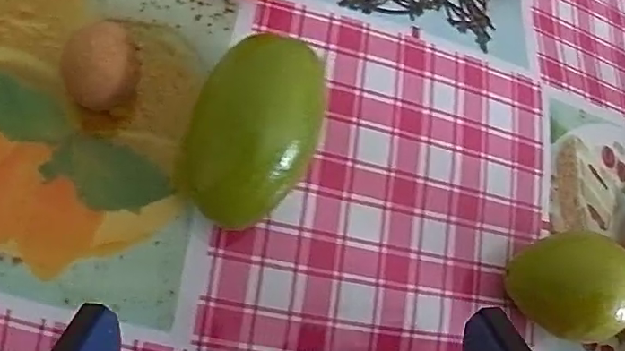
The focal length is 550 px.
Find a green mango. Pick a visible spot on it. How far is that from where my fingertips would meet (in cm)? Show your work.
Where the fingertips would meet: at (285, 306), depth ≈ 13.1 cm
Green mango: at (259, 111), depth ≈ 14.5 cm
Ahead = object depth - fingertip depth = 14.5 - 13.1 = 1.4 cm
Right of the fingertips ≈ -0.7 cm
Down from the fingertips ≈ -4.8 cm
Distance = √(ahead² + right² + down²) = √(1.4² + (-0.7)² + (-4.8)²) = 5.0 cm
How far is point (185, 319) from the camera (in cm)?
15.4
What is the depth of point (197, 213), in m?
0.164
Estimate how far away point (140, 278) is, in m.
0.154
